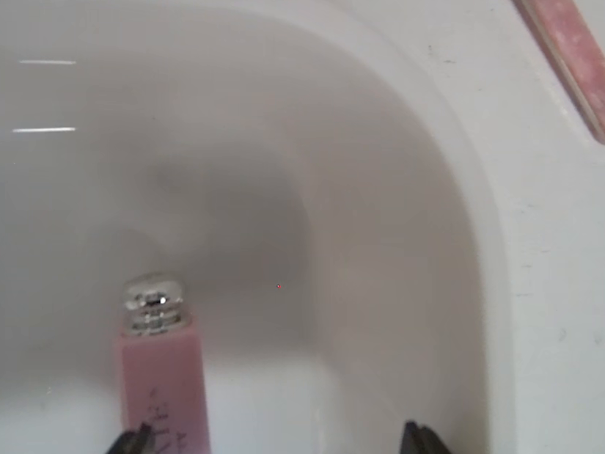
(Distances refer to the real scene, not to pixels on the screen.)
Operator: Can you measure pixel (147, 124) to pixel (259, 276)? Round it. Reply in plain English.
Robot: roughly 2 inches
Operator: What depth would a depth sensor at the camera report for pixel (259, 276)? Round it. Reply in plain English.
Robot: Depth: 5 inches.
Operator: What's the camera's distance to pixel (147, 124)? Round it. Reply in plain English.
Robot: 5 inches or so.
